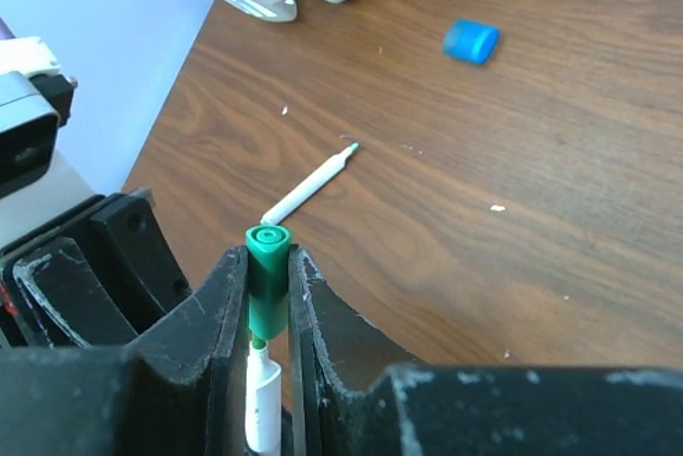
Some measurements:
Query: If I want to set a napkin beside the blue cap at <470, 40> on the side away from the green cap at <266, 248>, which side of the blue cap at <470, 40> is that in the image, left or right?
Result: right
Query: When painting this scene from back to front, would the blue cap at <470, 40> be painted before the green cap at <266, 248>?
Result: yes
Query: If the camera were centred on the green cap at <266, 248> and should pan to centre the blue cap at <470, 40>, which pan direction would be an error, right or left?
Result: left
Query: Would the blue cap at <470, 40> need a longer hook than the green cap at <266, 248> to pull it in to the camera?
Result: yes
